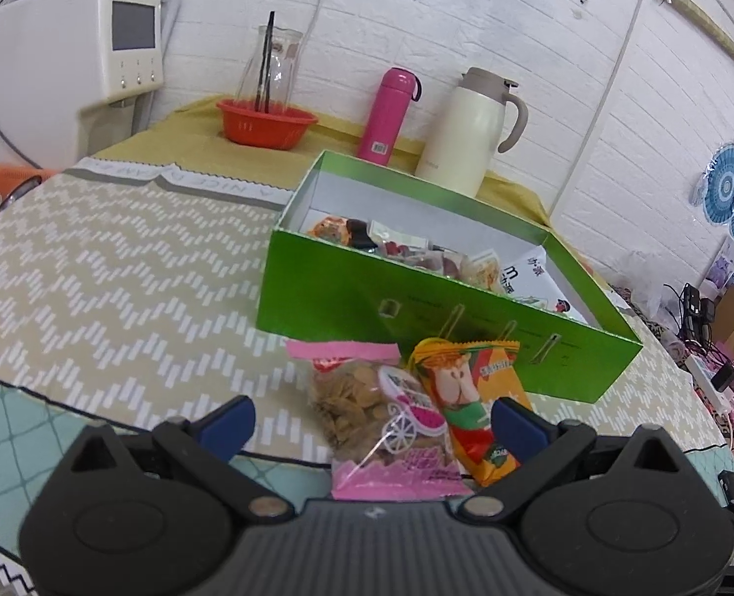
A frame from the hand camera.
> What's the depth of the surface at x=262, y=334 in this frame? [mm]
It's about 218 mm away.
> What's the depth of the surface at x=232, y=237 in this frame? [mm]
It's about 299 mm away.
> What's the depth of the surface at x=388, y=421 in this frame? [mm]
It's about 138 mm away.
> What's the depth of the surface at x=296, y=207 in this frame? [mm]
It's about 251 mm away.
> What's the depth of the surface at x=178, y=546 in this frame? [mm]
It's about 43 mm away.
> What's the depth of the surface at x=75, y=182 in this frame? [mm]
It's about 296 mm away.
